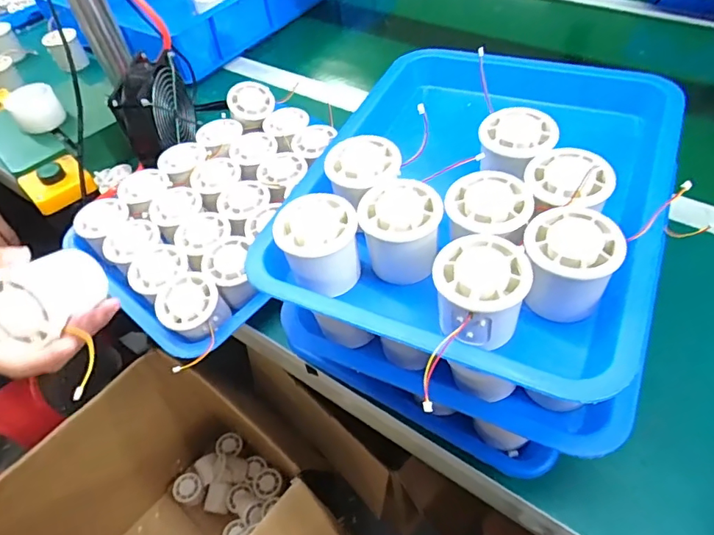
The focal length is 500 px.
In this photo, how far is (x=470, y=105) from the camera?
19.40 inches

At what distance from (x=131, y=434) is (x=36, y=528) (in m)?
0.201

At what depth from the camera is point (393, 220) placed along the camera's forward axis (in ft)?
1.106

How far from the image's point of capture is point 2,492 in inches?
31.13

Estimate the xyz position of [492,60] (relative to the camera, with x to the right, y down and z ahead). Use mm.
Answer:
(146, -223, 538)

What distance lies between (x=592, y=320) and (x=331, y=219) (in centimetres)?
18.2

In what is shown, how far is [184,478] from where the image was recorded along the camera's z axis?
1.075m

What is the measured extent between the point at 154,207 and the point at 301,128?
0.196 meters

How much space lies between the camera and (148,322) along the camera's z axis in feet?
1.587

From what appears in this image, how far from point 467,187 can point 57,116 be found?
1.914ft

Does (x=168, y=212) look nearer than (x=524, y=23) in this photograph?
Yes

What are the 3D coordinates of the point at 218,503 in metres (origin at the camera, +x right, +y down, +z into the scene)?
(-0.290, 0.496, 1.057)

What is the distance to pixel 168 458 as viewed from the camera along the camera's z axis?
3.489 feet

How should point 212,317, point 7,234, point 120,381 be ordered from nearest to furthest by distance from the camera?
point 212,317 < point 7,234 < point 120,381

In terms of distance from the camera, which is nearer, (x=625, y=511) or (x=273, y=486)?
(x=625, y=511)

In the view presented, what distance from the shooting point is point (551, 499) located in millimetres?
385

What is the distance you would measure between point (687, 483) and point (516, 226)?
25.9 centimetres

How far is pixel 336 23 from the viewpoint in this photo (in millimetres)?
998

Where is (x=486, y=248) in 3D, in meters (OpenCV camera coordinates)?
(0.080, -0.012, 0.309)

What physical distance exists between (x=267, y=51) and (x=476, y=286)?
0.778 meters

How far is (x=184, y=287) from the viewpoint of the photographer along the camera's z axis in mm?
470

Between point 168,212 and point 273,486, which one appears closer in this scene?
point 168,212

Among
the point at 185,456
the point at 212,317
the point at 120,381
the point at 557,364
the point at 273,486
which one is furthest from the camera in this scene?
the point at 185,456
